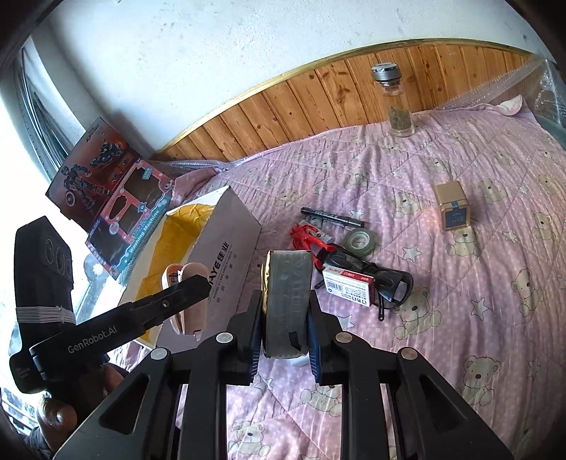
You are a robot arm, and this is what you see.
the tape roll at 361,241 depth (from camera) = 32.1 cm
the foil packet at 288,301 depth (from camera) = 10.0 cm
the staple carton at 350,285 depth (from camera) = 24.8 cm
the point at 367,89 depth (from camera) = 47.9 cm
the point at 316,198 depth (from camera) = 43.7 cm
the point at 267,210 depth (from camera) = 49.6 cm
